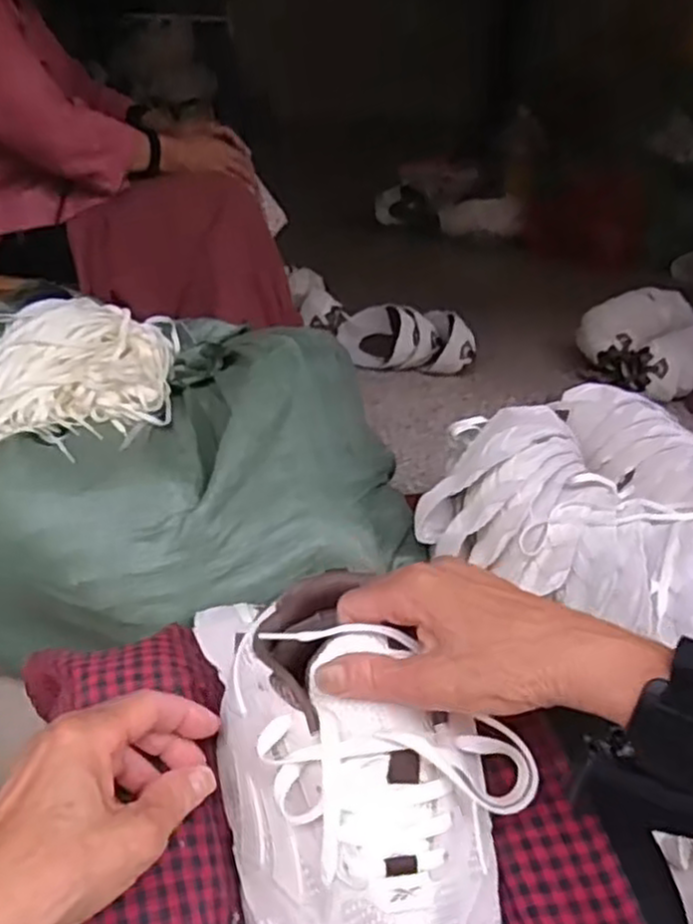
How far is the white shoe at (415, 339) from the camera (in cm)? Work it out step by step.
Edges: (336, 334), (476, 344)
True span parallel to the image plane ≈ 32.1 cm
Span in pixels = √((476 - 336)² + (344 - 334)²) = 140 px
Focal length ≈ 750 px
Depth = focal length · true span / span in pixels = 750 · 32.1 / 140 = 172.0 cm
